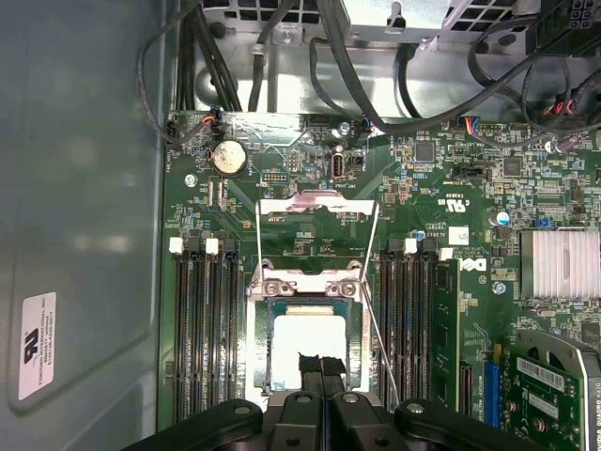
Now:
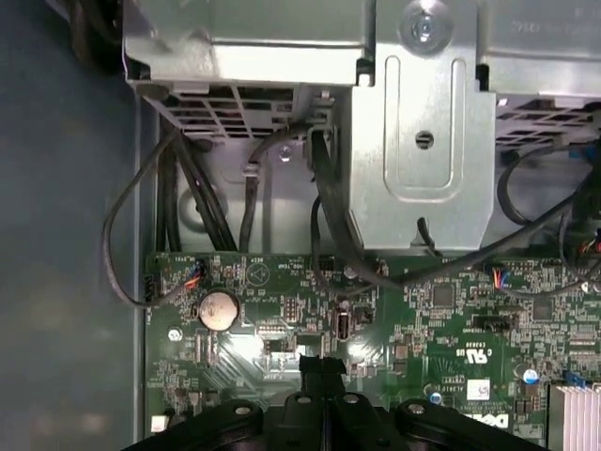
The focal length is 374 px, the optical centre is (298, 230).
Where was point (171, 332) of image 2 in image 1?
[187, 177]
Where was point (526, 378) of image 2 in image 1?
[499, 219]
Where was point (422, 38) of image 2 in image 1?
out of view
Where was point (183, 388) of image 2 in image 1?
[197, 229]
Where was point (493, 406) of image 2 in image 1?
[472, 251]
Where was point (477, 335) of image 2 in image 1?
[455, 187]
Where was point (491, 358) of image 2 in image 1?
[469, 208]
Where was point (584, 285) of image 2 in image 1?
[547, 145]
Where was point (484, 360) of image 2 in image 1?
[462, 209]
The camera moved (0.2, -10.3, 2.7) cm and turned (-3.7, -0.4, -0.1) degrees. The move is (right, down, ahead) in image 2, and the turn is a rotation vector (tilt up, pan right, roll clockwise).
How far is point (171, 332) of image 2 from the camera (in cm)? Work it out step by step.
Same point in image 1: (187, 177)
Lens distortion: small
With the camera's turn undone = (187, 177) rotated by (3.7, 0.4, 0.1) degrees = (189, 152)
Disparity in y = 152 − 332 = -180 px
Pixels from centre = 152 − 230 = -78 px
Depth = (focal length × move down − pixels from centre × move ahead) / disparity = (374 × (-10.3) − (-78) × 2.7) / (-180) = (-3852.2 − (-210.6)) / (-180) = -3641.6 / (-180) = 20.2 cm
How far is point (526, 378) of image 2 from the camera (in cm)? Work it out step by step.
Same point in image 1: (499, 219)
Lens distortion: small
With the camera's turn undone = (499, 219) rotated by (3.7, 0.4, 0.1) degrees = (503, 195)
Disparity in y = 195 − 378 = -183 px
Pixels from centre = 195 − 230 = -35 px
Depth = (focal length × move down − pixels from centre × move ahead) / disparity = (374 × (-10.3) − (-35) × 2.7) / (-183) = (-3852.2 − (-94.5)) / (-183) = -3757.7 / (-183) = 20.5 cm
